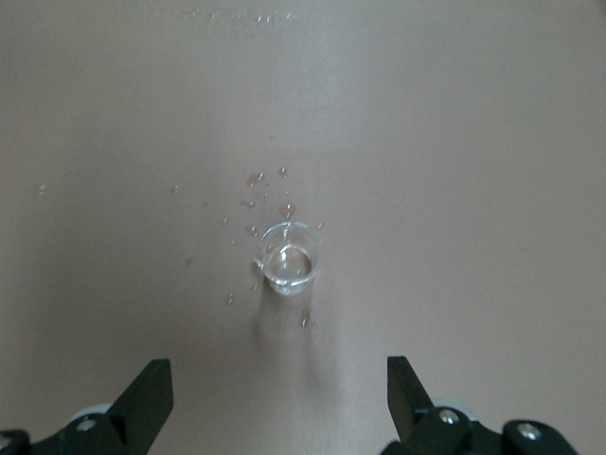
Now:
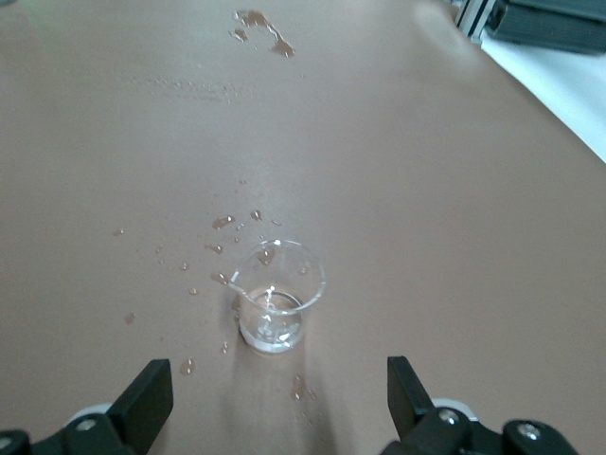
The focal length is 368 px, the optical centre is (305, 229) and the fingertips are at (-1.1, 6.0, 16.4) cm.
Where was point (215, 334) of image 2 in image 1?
[248, 276]
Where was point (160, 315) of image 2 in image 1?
[208, 260]
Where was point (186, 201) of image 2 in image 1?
[225, 158]
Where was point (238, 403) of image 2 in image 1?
[262, 326]
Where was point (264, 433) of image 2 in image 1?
[280, 347]
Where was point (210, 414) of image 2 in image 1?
[243, 333]
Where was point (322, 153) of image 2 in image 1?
[347, 101]
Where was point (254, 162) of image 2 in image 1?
[283, 114]
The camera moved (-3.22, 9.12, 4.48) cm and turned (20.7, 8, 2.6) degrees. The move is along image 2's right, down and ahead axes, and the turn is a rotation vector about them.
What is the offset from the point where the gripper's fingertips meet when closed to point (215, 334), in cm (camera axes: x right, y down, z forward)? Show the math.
Match in image 1: (248, 276)
Lens distortion: small
Corrected for the turn = (248, 276) rotated by (-20.7, -8, -2.6) degrees = (188, 434)
Disparity in y = 434 - 334 = 100 px
Pixels from centre = 434 - 229 = 205 px
Depth = (focal length · move down - pixels from centre · move ahead) / disparity = (368 · 9.12 - 205 · 4.48) / 100 = (3356.16 - 918.4) / 100 = 2437.76 / 100 = 24.4 cm
Right of the camera = (x - centre x) · depth / focal length = (215 - 305) · 24.4 / 368 = -6.0 cm
Down from the camera = (y - centre y) · depth / focal length = (334 - 229) · 24.4 / 368 = 7.0 cm
Offset = (right, down, depth) - fingertips = (-6.0, 7.0, 24.4) - (-1.1, 6.0, 16.4) = (-4.9, 1.0, 8.0) cm
If I closed now, would that point be between the fingertips? no
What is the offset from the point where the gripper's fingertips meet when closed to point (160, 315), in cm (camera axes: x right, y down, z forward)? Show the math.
Match in image 1: (208, 260)
Lens distortion: small
Corrected for the turn = (208, 260) rotated by (-20.7, -8, -2.6) degrees = (141, 417)
Disparity in y = 417 - 315 = 102 px
Pixels from centre = 417 - 229 = 188 px
Depth = (focal length · move down - pixels from centre · move ahead) / disparity = (368 · 9.12 - 188 · 4.48) / 102 = (3356.16 - 842.24) / 102 = 2513.92 / 102 = 24.6 cm
Right of the camera = (x - centre x) · depth / focal length = (160 - 305) · 24.6 / 368 = -9.7 cm
Down from the camera = (y - centre y) · depth / focal length = (315 - 229) · 24.6 / 368 = 5.7 cm
Offset = (right, down, depth) - fingertips = (-9.7, 5.7, 24.6) - (-1.1, 6.0, 16.4) = (-8.6, -0.3, 8.2) cm
If I closed now, would that point be between the fingertips? no
